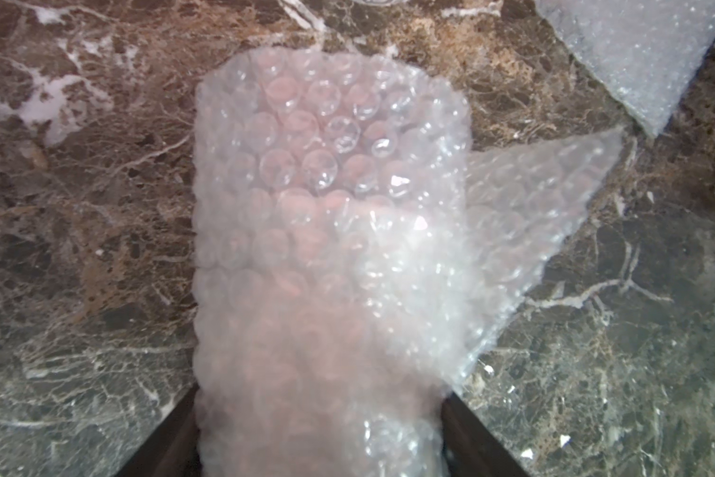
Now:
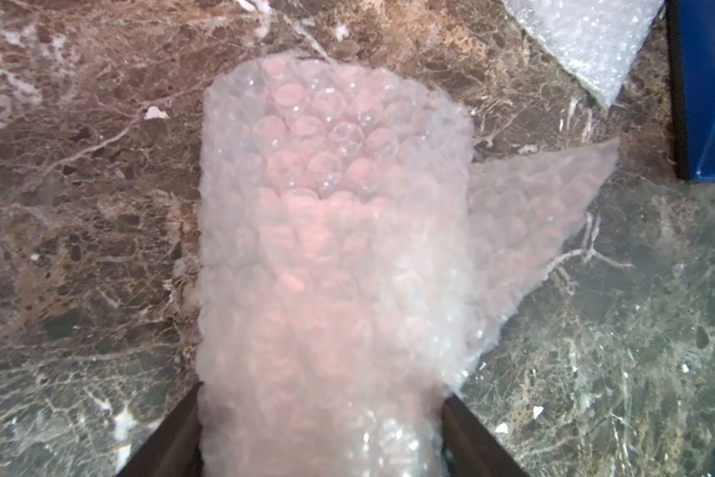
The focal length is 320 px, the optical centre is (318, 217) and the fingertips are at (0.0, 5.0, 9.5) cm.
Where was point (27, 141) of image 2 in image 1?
[98, 143]
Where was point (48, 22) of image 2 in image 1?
[123, 33]
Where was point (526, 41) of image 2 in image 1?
[573, 66]
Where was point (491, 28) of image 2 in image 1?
[538, 52]
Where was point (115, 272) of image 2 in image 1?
[169, 271]
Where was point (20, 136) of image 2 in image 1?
[93, 139]
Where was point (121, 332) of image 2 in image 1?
[171, 328]
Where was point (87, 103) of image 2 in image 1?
[154, 110]
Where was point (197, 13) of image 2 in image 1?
[257, 29]
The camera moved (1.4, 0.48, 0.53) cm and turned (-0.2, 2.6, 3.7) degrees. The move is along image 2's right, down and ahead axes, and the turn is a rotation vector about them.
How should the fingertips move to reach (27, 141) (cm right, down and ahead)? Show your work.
In image 1: (98, 143)
Lens distortion: small
With the camera's turn undone = (98, 143) rotated by (0.2, -2.6, -3.7) degrees = (71, 155)
Parallax in x = 71 - 27 = 44 px
Pixels from centre = 71 - 318 = -247 px
Depth = (focal length * move right - pixels from centre * move ahead) / parallax = (320 * 1.4 - (-247) * 0.53) / 44 = (448 - (-130.91)) / 44 = 578.91 / 44 = 13.2 cm
Right of the camera ~ -12.0 cm
Down from the camera ~ -2.9 cm
From the fingertips = (right, down, depth) - fingertips = (-12.0, -2.9, 13.2) - (0.0, 5.0, 9.5) = (-12.0, -7.9, 3.7) cm
Would the fingertips close on that exact spot? no
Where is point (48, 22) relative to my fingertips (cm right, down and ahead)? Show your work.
In image 1: (123, 33)
Lens distortion: small
With the camera's turn undone = (123, 33) rotated by (0.2, -2.6, -3.7) degrees = (90, 40)
Parallax in x = 90 - 48 = 42 px
Pixels from centre = 90 - 318 = -228 px
Depth = (focal length * move right - pixels from centre * move ahead) / parallax = (320 * 1.4 - (-228) * 0.53) / 42 = (448 - (-120.84)) / 42 = 568.84 / 42 = 13.5 cm
Right of the camera ~ -11.4 cm
Down from the camera ~ -7.7 cm
From the fingertips = (right, down, depth) - fingertips = (-11.4, -7.7, 13.5) - (0.0, 5.0, 9.5) = (-11.4, -12.7, 4.0) cm
Would the fingertips close on that exact spot? no
